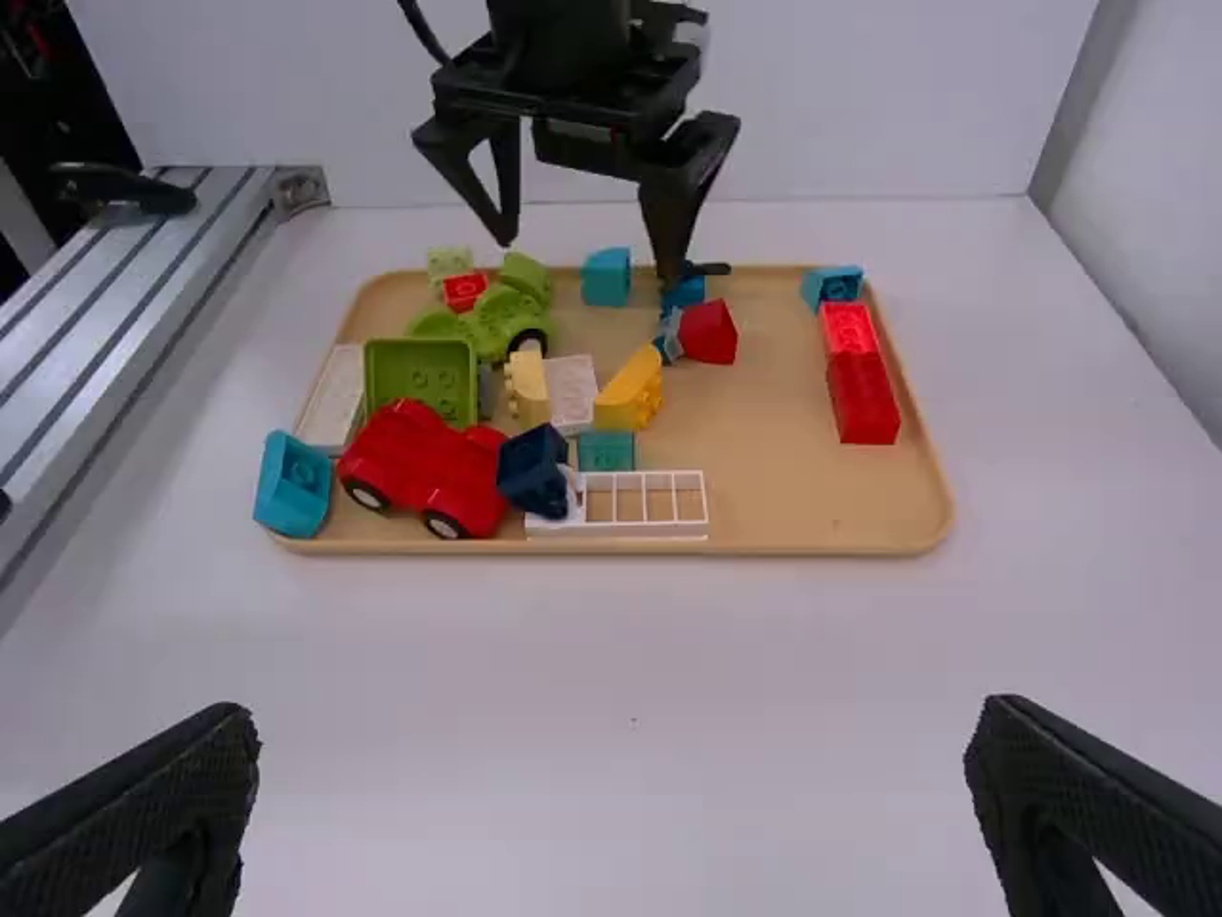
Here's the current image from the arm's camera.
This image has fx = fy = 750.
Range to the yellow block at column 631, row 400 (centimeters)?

The yellow block at column 631, row 400 sits about 43.5 cm away.

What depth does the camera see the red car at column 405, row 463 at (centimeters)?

I'd estimate 39.7 cm.

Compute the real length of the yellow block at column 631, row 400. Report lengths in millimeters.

My estimate is 54 mm.

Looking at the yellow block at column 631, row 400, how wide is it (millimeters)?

Around 35 mm across.

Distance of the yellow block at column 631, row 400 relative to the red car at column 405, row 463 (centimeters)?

I'd say 13.1 cm.

